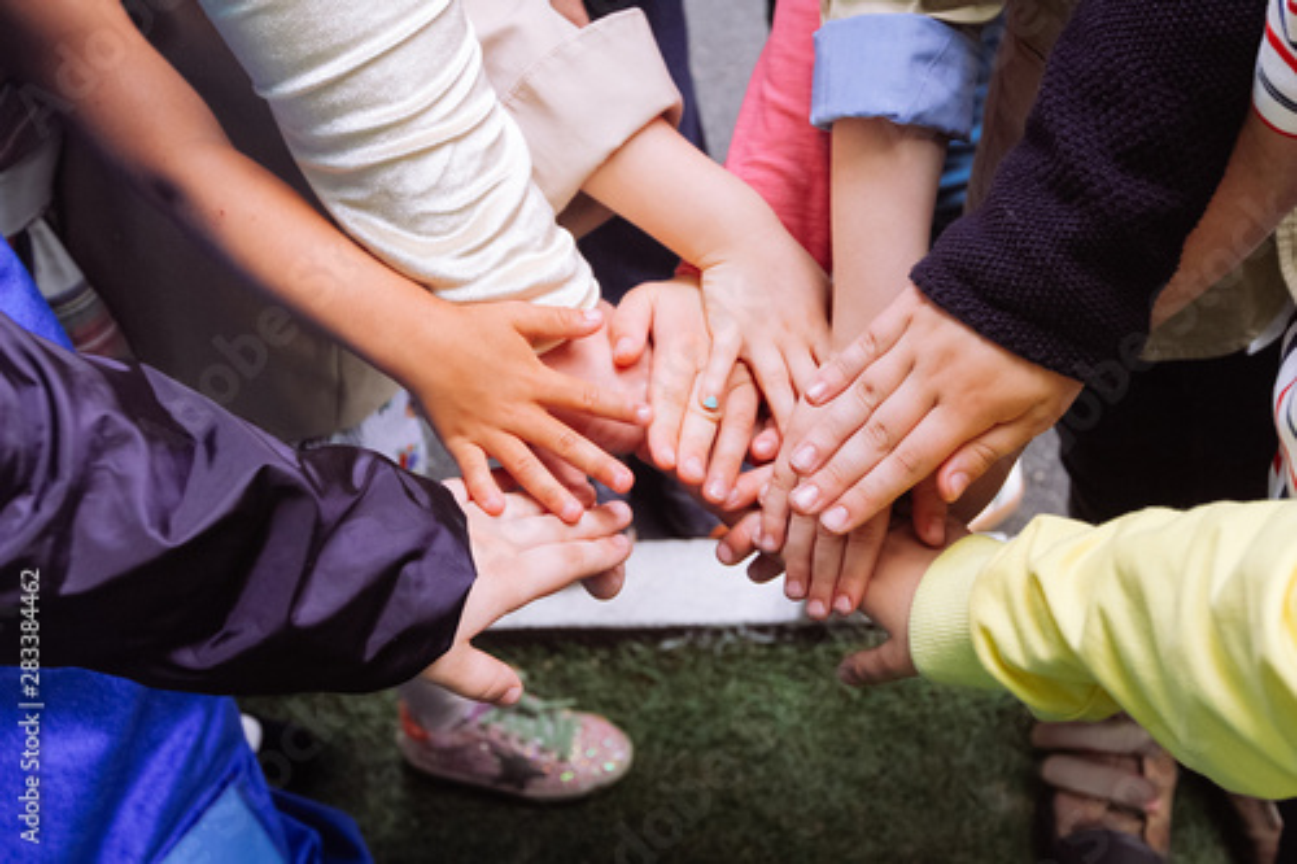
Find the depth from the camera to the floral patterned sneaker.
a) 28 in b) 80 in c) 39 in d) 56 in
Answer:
d)
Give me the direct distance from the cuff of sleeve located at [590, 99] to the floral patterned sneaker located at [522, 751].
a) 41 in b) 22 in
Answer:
b)
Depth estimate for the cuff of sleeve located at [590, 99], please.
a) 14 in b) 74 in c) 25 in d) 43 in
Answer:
d)
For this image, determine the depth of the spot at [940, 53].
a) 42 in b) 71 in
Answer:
a)
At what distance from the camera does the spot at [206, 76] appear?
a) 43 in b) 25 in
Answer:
a)
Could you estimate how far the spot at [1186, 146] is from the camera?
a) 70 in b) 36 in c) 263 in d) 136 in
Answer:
b)
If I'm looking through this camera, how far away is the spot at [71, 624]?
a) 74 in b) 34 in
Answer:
b)
